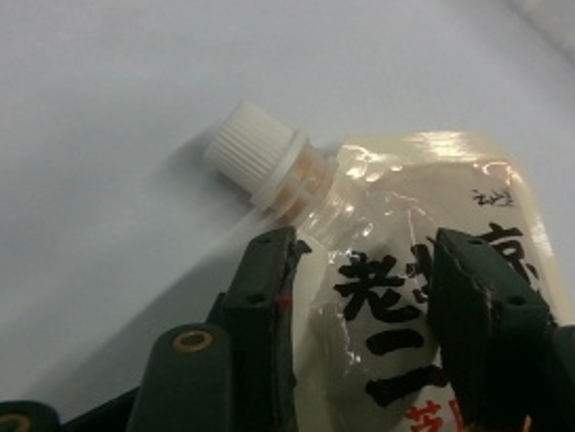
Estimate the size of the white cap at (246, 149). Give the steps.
True size ≈ 2.0 cm
Edges: (217, 132), (288, 174)
Apparent size = sqrt((288 - 217)^2 + (174 - 132)^2) = 82 px
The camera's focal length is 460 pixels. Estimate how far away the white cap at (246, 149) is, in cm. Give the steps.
Depth = focal length * true size / apparent size = 460 * 2.0 / 82 = 11.2 cm
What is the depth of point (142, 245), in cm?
10.4
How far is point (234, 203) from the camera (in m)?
0.12
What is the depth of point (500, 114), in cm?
17.0
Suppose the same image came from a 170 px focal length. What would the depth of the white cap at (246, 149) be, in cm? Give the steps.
Depth = focal length * true size / apparent size = 170 * 2.0 / 82 = 4.1 cm
